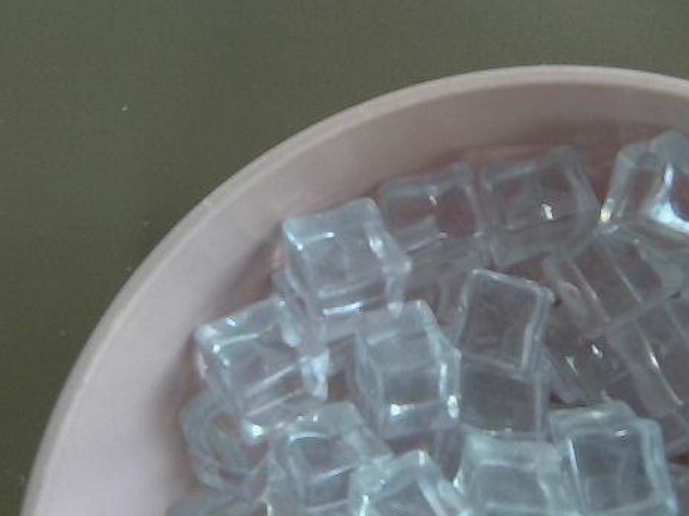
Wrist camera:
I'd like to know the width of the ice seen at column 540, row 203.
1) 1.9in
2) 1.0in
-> 2) 1.0in
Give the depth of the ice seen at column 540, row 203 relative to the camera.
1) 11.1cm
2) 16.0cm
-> 2) 16.0cm
